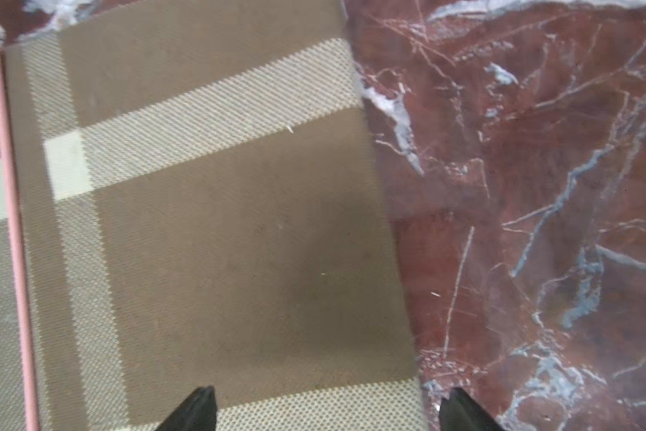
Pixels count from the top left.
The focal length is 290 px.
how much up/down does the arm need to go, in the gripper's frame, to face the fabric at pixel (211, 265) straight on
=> 0.009 m up
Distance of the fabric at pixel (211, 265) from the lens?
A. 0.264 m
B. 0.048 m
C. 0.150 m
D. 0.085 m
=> C
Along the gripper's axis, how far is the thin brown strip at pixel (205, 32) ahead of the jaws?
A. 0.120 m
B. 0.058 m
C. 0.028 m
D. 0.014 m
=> A
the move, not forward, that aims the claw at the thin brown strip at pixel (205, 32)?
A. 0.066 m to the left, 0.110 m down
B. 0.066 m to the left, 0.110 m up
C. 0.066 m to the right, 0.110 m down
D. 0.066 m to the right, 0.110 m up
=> B
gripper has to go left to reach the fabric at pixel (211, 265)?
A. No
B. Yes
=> B
